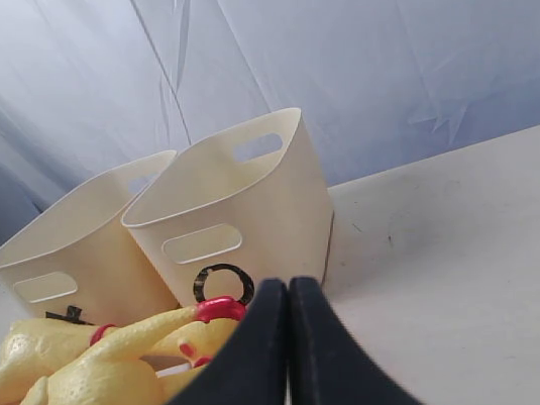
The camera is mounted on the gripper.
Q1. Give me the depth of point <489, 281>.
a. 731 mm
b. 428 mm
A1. b

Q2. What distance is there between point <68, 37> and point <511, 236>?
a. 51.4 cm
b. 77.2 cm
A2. b

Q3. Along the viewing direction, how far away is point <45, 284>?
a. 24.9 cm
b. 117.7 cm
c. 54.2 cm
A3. c

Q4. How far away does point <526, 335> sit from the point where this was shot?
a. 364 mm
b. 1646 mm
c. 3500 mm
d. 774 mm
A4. a

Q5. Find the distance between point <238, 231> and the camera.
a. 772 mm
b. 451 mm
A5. b

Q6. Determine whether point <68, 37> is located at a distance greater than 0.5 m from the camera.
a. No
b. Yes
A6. b

